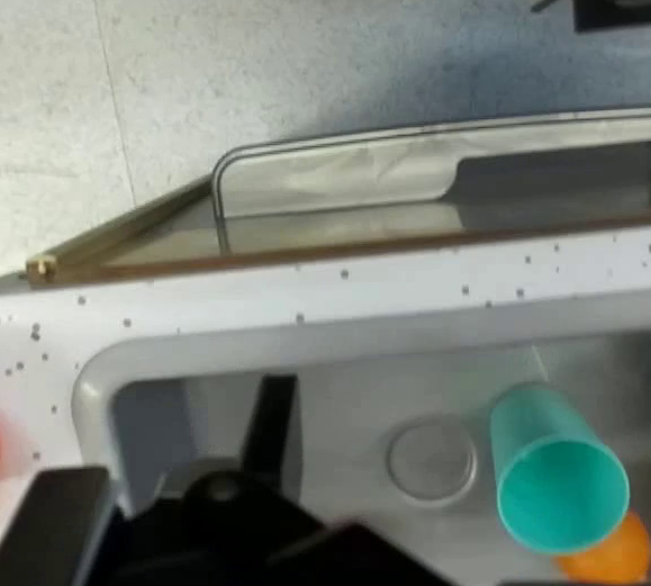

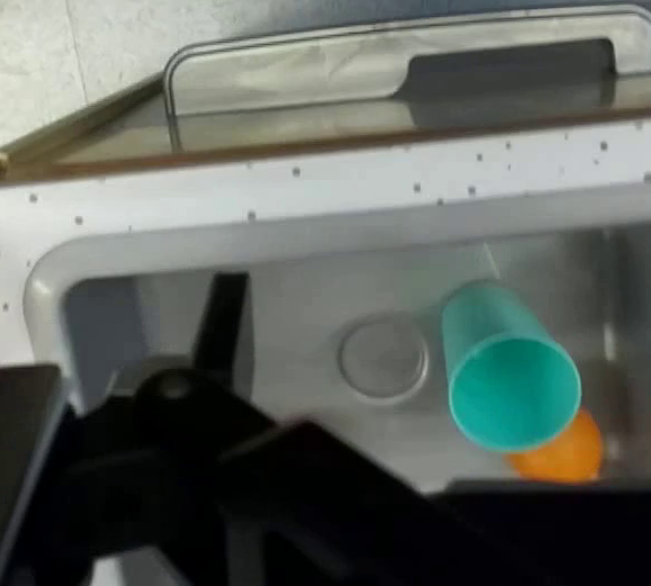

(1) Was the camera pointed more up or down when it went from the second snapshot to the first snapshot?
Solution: Up
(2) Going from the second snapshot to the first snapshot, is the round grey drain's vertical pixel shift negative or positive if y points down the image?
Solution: Positive
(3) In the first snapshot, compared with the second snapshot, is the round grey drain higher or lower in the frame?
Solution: Lower
